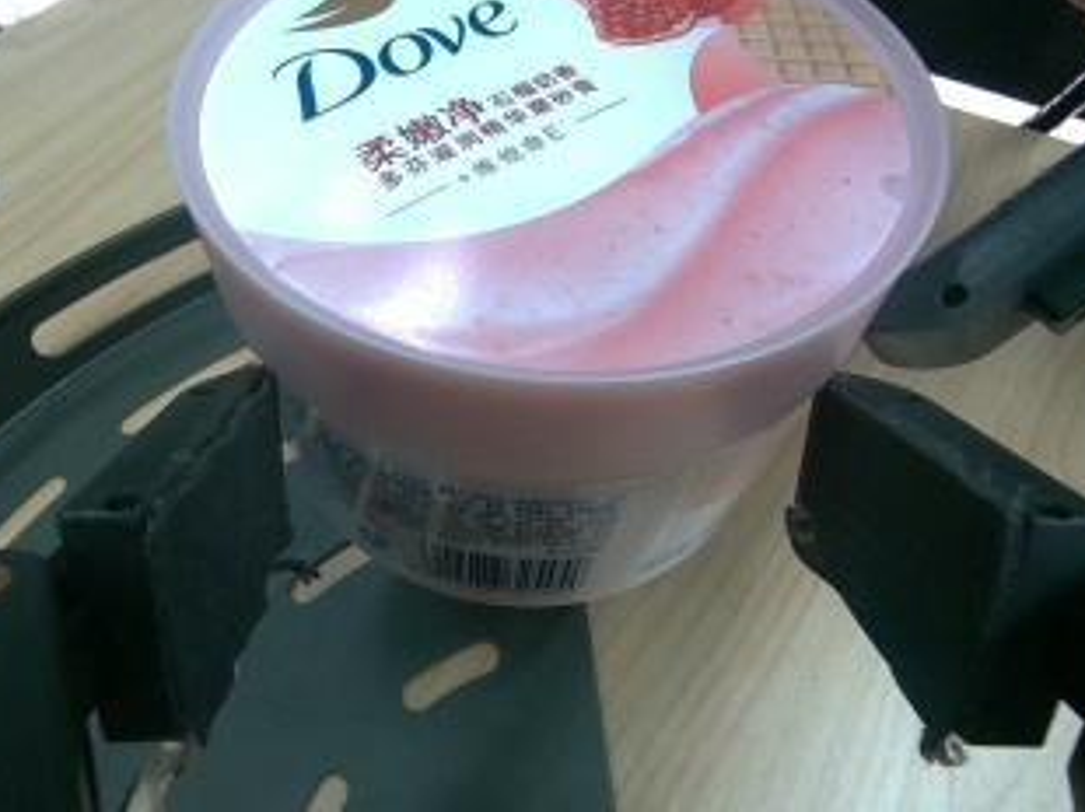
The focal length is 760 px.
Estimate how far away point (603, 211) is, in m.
0.074
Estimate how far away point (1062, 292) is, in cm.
9.4
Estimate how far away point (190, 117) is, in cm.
8.2
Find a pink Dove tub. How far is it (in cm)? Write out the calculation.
Position in the image: (568, 190)
Opposite edges: (222, 288), (887, 288)
Size in pixels = 887 - 222 = 665 px
Physical size: about 6.5 cm
Distance = focal length * physical size / size in pixels = 760 * 6.5 / 665 = 7.4 cm
